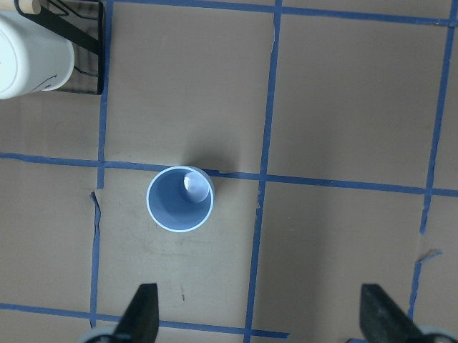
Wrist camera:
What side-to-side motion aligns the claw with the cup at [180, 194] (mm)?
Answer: 89 to the left
